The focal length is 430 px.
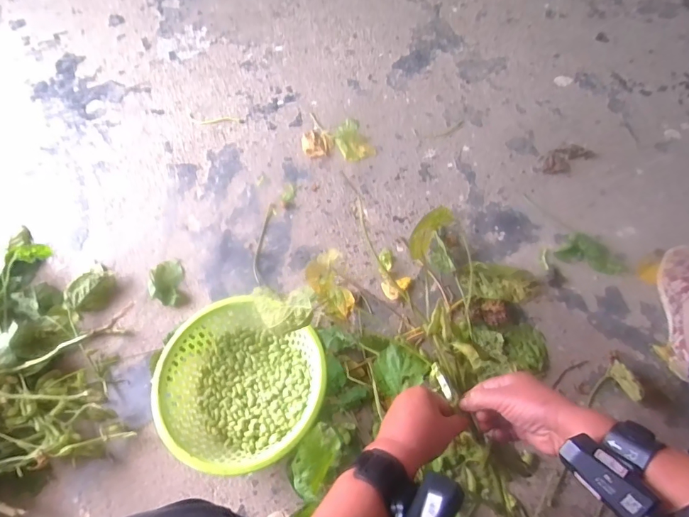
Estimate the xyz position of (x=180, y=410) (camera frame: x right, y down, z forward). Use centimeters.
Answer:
(-27.6, 25.7, 73.0)

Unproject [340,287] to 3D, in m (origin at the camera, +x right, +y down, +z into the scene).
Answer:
(-0.007, 0.059, 0.867)

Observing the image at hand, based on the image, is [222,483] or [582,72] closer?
[222,483]

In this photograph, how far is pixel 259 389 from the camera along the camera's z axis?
76.7 centimetres

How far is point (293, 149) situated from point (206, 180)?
22.3 cm

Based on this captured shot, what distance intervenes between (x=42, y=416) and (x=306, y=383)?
46.0 cm

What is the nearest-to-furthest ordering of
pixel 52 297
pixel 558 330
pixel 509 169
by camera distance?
pixel 558 330
pixel 52 297
pixel 509 169

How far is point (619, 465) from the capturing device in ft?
1.168

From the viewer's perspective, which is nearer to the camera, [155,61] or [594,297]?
[594,297]

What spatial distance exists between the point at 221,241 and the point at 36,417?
456 millimetres

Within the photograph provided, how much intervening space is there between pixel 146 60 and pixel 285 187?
26.24 inches

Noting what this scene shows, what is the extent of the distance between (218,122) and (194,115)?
0.265 feet

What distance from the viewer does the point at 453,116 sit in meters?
1.080

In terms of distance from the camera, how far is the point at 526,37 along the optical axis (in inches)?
47.84

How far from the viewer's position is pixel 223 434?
2.424 feet

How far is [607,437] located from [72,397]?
82.6cm

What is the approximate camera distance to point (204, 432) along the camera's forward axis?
73.6 centimetres

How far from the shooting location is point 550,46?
3.914ft

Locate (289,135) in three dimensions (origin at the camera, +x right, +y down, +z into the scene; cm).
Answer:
(-13.8, -31.0, 109.5)

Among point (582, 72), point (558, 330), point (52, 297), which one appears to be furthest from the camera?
point (582, 72)

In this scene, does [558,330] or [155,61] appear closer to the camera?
[558,330]

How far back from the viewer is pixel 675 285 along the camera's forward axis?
0.795 metres

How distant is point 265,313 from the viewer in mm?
625
